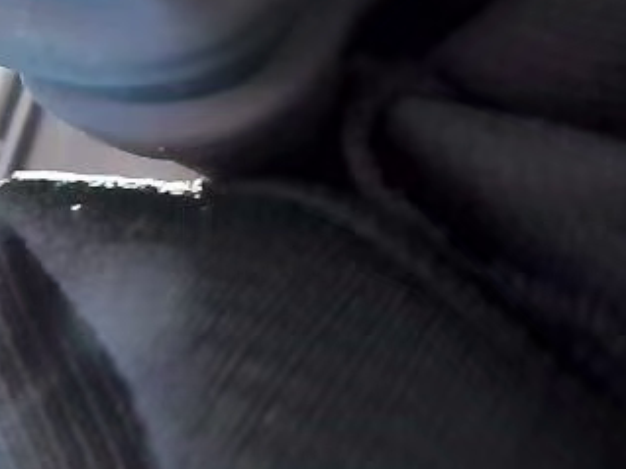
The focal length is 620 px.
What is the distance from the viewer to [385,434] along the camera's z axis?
0.247 ft

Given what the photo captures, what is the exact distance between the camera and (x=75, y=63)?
67 mm

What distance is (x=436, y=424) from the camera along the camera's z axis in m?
0.076

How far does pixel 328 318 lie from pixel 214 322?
1.5 cm

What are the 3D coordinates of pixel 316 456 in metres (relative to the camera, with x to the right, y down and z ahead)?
(0.001, 0.029, 0.082)

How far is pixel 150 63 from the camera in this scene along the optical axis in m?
0.065

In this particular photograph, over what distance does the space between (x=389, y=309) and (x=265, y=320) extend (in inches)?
0.48

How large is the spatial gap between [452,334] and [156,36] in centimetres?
4.0

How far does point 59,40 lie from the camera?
6.5 centimetres

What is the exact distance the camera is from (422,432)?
7.5 centimetres

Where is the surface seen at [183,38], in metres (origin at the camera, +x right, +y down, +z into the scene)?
(-0.012, -0.019, 0.062)

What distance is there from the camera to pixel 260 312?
0.062 metres

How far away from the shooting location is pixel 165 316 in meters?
0.080

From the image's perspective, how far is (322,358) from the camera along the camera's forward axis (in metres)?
0.066

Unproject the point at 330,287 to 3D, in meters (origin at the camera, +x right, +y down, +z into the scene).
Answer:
(0.002, 0.005, 0.060)
